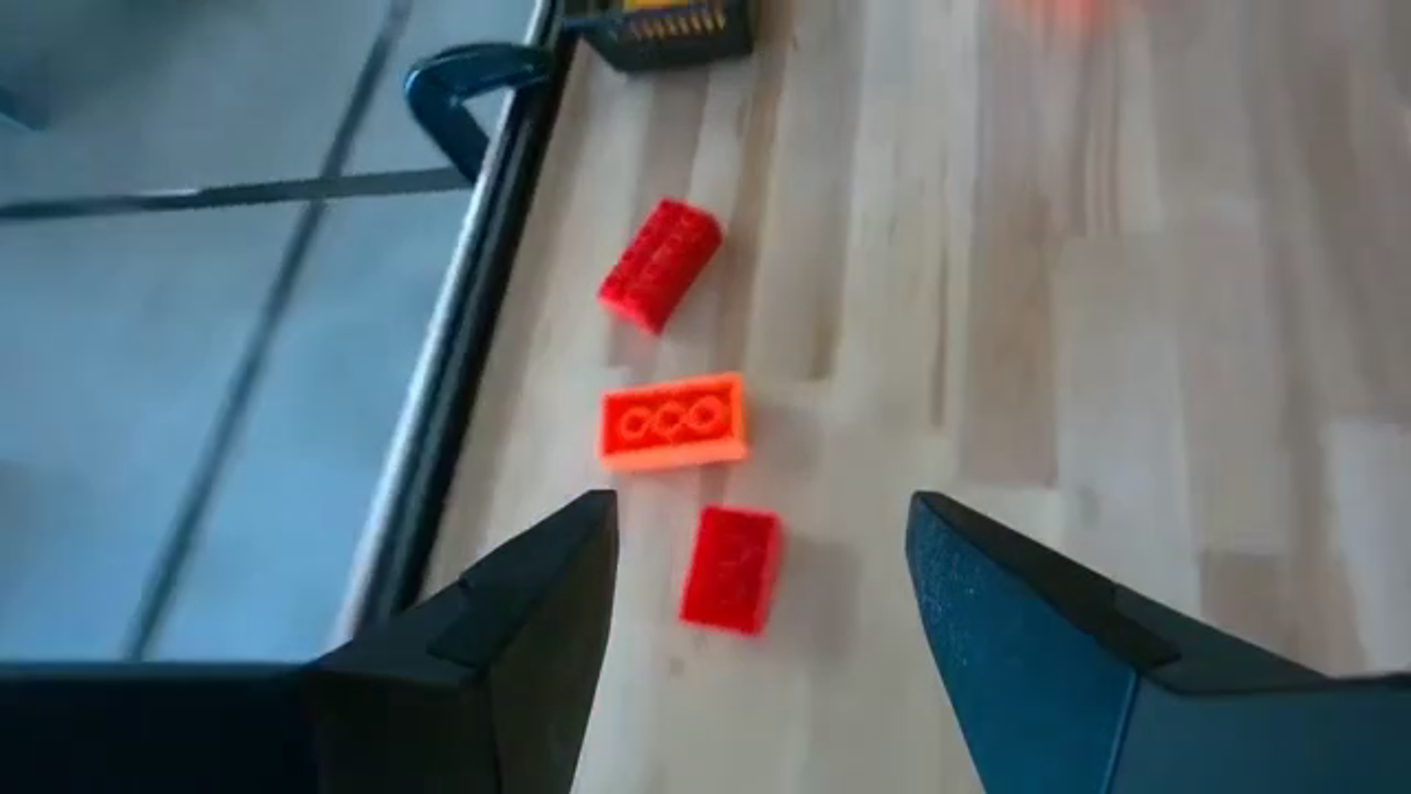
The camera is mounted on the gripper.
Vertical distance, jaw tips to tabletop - 18.5 cm
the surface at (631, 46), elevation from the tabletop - 2.5 cm
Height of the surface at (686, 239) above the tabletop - 1.8 cm
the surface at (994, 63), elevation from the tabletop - 0.0 cm
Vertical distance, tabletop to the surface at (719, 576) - 2.2 cm
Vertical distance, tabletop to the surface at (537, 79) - 1.8 cm
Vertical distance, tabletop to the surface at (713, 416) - 1.5 cm
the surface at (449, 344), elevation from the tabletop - 1.6 cm
